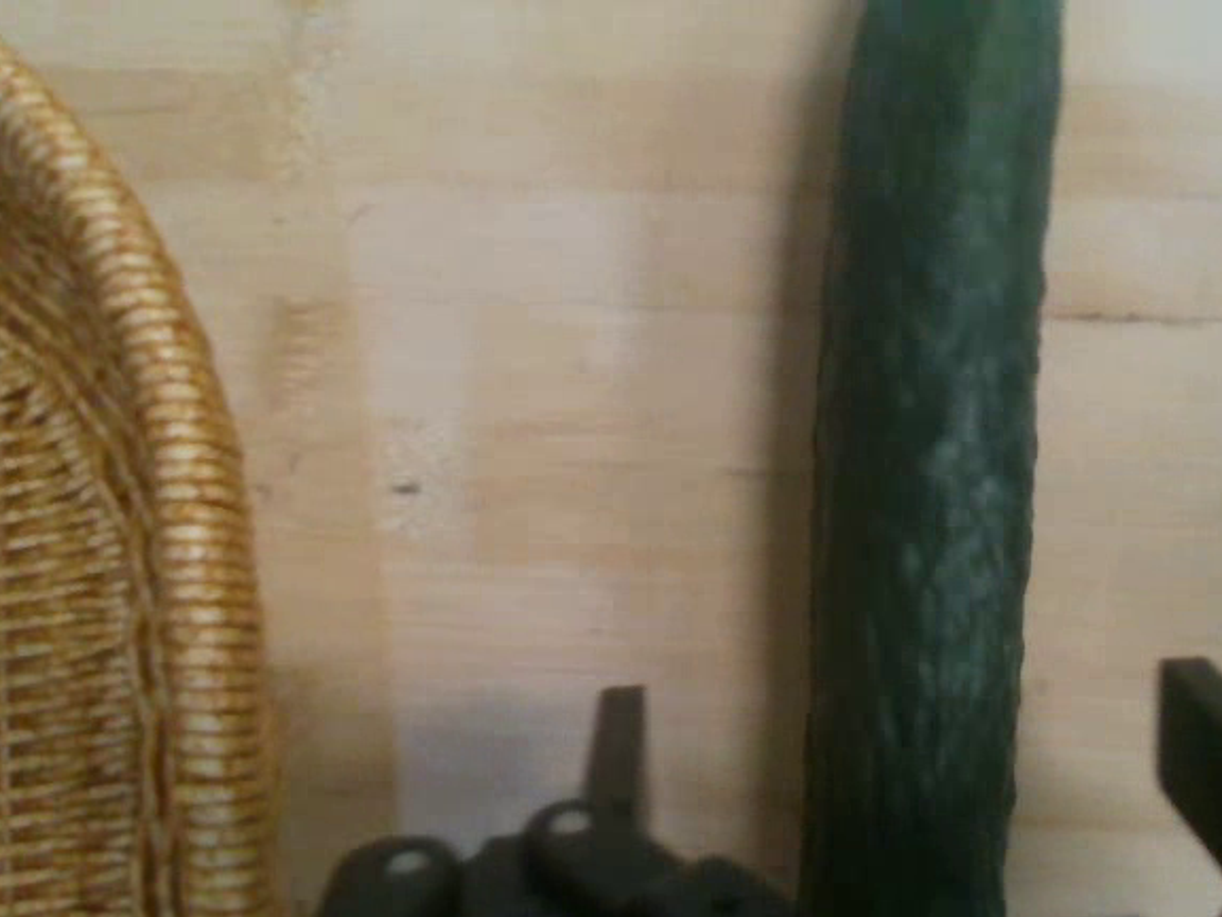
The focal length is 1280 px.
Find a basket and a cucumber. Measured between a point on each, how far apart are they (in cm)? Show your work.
Basket: at (128, 769), depth ≈ 23.6 cm
Cucumber: at (926, 419), depth ≈ 20.1 cm
Offset across the image ≈ 15.2 cm
Depth offset = 23.6 − 20.1 = 3.5 cm
Distance = √(offset across the image² + depth offset²) = √(15.2² + 3.5²) = 15.6 cm
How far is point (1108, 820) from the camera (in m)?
0.23
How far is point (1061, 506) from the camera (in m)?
0.24
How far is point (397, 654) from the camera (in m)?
0.24
